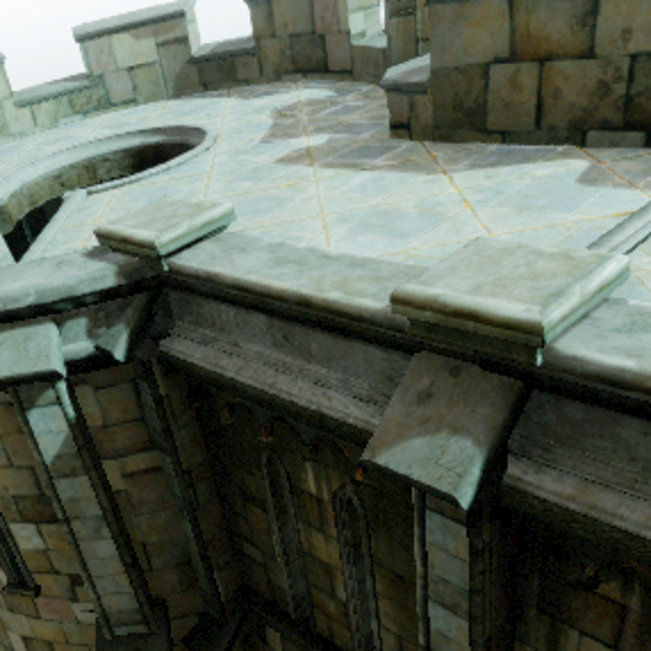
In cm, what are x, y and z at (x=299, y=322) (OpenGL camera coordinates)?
(-22, 0, -560)

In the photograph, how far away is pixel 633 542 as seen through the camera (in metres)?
4.22

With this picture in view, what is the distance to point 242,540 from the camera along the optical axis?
8303 millimetres

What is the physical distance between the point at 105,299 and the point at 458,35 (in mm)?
4440

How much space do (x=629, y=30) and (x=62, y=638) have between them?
9.17 meters

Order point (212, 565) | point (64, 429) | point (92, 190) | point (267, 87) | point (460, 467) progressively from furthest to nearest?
point (267, 87) → point (92, 190) → point (212, 565) → point (64, 429) → point (460, 467)

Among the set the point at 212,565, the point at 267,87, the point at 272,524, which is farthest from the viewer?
the point at 267,87

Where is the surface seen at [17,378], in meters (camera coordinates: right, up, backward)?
(-2.86, -0.48, -6.42)

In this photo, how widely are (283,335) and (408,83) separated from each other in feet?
13.2

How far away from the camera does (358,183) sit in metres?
8.00

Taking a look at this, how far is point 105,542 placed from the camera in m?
7.81

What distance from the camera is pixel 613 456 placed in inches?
172

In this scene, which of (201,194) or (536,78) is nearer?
(536,78)

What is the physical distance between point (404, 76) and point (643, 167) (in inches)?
118

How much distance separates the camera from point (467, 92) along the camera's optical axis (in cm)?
839

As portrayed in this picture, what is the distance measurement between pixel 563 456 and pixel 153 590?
19.5 feet

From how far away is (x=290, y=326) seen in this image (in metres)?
5.86

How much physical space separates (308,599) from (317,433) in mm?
2533

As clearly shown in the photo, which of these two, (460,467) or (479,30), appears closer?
(460,467)

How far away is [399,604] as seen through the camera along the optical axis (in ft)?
21.7

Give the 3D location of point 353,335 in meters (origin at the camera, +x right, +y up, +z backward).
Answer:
(0.17, -0.10, -5.26)

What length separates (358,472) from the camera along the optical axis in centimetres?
606

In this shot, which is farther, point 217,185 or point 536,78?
point 217,185
